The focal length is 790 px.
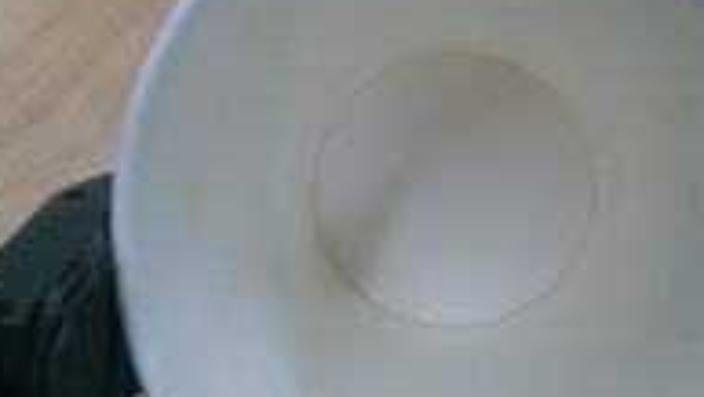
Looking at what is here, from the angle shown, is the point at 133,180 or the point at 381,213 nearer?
the point at 133,180

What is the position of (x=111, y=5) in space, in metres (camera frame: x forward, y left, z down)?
(0.225, 0.069, -0.055)

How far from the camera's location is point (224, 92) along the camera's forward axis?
91mm

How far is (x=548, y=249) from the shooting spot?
4.47 inches

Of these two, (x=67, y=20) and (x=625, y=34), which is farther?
(x=67, y=20)

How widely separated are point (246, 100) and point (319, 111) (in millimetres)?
15

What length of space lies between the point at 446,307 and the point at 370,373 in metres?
0.021

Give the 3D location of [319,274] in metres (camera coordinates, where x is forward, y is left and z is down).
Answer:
(0.116, 0.005, 0.011)

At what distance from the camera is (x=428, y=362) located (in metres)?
0.106

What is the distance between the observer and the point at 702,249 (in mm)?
92

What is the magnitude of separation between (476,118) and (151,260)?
4.9 cm

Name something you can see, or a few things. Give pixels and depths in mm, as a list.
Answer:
- cup (461, 231): 115 mm

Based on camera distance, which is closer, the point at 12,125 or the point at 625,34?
the point at 625,34

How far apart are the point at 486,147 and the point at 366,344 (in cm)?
3.2

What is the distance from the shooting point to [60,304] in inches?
2.94

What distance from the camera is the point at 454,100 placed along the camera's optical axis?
0.359 feet

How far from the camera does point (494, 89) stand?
108 mm

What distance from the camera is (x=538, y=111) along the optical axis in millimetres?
108
